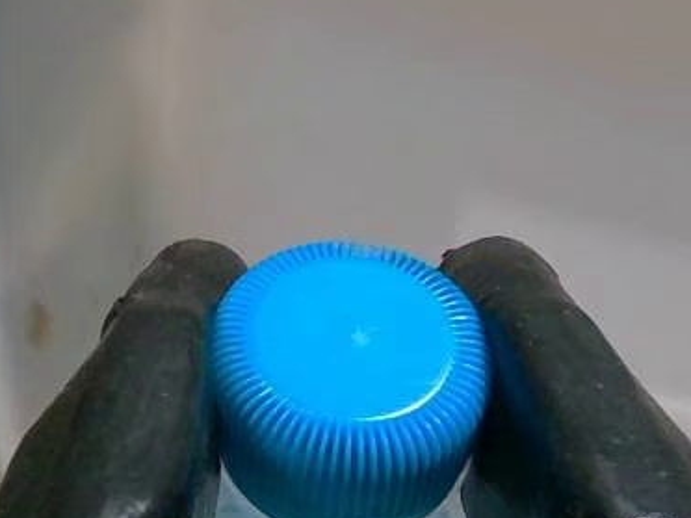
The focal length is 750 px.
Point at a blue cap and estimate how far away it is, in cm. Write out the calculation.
Pixel: (348, 357)
Opposite edges: (216, 389), (485, 389)
Size in the image = 485 − 216 = 269 px
Actual size ≈ 2.6 cm
Depth = focal length × actual size ÷ size in the image = 750 × 2.6 ÷ 269 = 7.2 cm
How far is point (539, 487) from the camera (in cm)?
6.3
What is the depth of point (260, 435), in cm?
7.1
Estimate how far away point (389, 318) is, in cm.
7.7
